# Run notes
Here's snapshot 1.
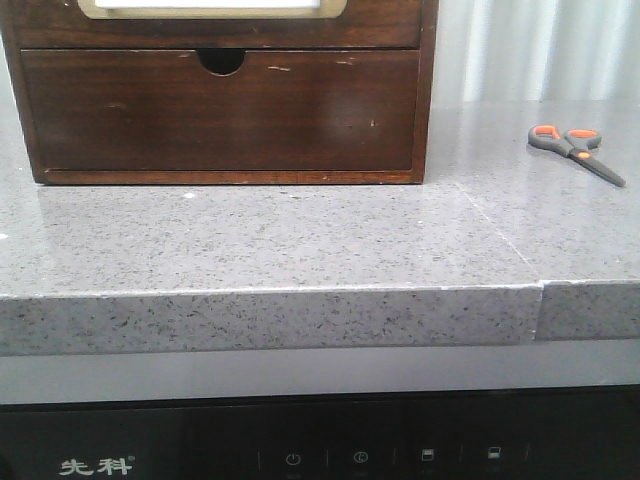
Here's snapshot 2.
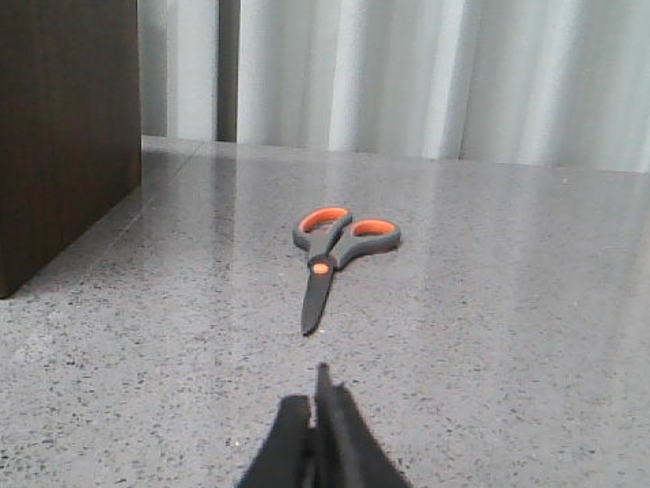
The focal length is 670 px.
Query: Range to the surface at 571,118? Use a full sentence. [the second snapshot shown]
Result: Along the camera's viewing axis, the surface at 571,118 is 31.1 in out.
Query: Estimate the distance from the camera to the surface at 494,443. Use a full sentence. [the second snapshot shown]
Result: The distance from the camera to the surface at 494,443 is 11.3 in.
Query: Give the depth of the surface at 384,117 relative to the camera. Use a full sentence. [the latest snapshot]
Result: The distance from the camera to the surface at 384,117 is 31.0 in.
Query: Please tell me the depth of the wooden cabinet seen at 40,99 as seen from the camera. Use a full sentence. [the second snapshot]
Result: The image puts the wooden cabinet seen at 40,99 at a depth of 15.3 in.
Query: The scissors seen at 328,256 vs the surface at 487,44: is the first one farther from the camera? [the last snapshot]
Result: no
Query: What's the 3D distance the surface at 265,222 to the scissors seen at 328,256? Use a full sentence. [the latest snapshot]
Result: The scissors seen at 328,256 lie at a distance from the surface at 265,222 of about 3.6 in.
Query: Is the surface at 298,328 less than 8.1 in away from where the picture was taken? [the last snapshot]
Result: no
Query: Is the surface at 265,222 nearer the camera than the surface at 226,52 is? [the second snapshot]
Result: yes
